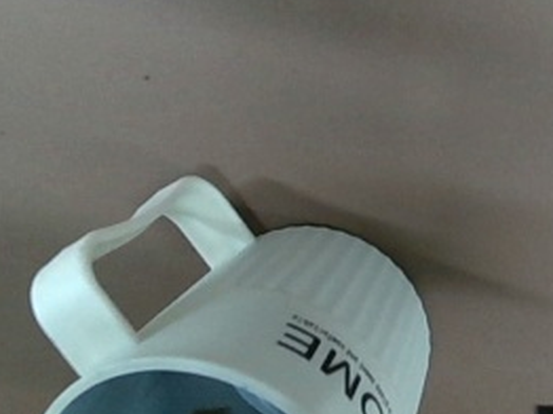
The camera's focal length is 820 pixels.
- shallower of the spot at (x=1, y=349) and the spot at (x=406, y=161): The spot at (x=406, y=161).
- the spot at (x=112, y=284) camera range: 29.4 cm.
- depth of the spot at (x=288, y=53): 24.9 cm.
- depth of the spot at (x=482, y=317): 25.3 cm.
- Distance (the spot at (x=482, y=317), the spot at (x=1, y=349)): 17.3 cm.
